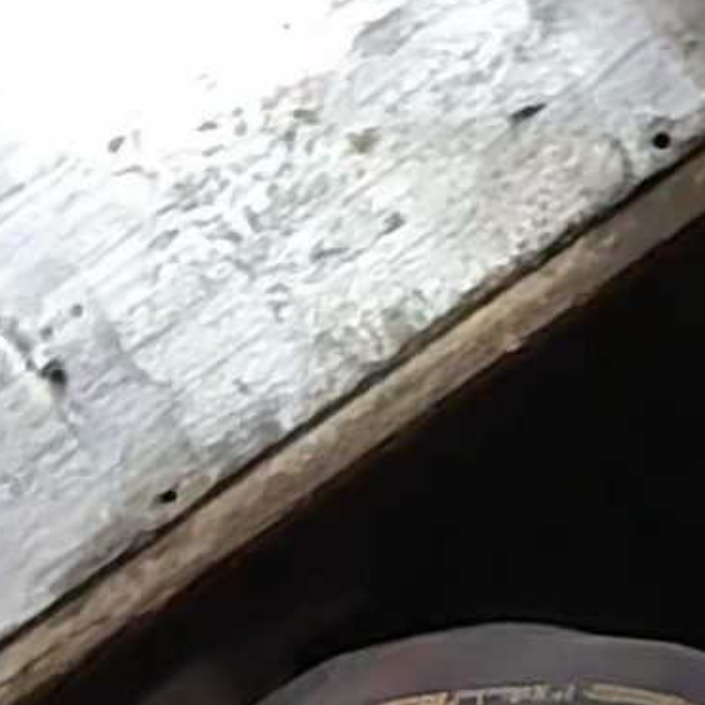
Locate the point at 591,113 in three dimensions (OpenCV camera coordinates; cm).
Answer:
(10.5, -10.5, 57.7)

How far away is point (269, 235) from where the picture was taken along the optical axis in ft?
1.992

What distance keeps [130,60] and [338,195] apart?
0.399 ft

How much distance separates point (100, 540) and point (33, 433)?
59mm

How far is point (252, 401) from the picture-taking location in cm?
59.9

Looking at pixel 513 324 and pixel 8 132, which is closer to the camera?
pixel 513 324

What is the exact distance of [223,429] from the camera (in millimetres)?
600

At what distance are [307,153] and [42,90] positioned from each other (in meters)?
0.135

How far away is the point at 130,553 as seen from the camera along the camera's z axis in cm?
61.0

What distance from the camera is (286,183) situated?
60.7 centimetres

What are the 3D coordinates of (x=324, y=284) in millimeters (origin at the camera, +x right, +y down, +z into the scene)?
(-12, -30, 599)

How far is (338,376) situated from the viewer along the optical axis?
59.5cm

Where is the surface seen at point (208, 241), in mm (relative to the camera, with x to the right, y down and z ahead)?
(-65, -51, 613)

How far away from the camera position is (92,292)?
62.2 centimetres

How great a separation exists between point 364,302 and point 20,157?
0.182 metres

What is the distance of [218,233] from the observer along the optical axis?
0.612 meters

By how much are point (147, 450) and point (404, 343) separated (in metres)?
0.127

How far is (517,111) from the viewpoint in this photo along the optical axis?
23.04 inches

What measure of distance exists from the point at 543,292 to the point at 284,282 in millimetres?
117
